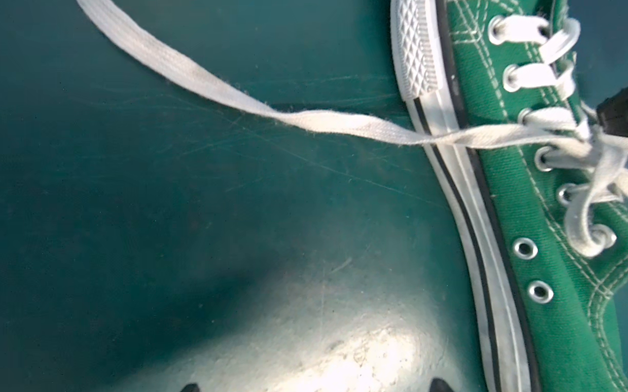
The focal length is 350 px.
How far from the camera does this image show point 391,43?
158 millimetres

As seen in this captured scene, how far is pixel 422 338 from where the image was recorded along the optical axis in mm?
164

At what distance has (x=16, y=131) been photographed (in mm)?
108

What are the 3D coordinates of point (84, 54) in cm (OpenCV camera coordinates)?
(-7.7, -4.4, 11.4)

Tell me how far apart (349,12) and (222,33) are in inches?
2.23

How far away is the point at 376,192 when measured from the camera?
155 mm

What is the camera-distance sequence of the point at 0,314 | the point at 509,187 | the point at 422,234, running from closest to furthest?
1. the point at 0,314
2. the point at 509,187
3. the point at 422,234

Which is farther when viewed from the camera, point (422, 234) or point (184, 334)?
point (422, 234)

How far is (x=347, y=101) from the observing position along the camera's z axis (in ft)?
0.490

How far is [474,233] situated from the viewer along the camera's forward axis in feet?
0.522

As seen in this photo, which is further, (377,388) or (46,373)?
(377,388)

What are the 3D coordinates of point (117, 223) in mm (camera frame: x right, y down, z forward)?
(-67, 9, 118)

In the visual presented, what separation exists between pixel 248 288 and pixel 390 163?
0.080 m

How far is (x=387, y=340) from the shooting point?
15.7 centimetres

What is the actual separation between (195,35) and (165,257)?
7.7 centimetres

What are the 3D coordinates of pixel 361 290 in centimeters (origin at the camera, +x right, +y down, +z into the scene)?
(2.1, 3.9, 15.2)

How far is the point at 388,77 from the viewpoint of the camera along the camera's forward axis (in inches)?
6.18

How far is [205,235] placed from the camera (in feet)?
0.421

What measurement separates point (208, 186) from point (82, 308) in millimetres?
55

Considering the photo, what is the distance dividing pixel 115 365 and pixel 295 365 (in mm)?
65

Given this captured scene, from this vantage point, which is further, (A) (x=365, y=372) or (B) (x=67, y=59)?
(A) (x=365, y=372)

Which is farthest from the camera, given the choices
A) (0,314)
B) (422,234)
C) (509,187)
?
(422,234)

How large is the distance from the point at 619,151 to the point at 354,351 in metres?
0.127
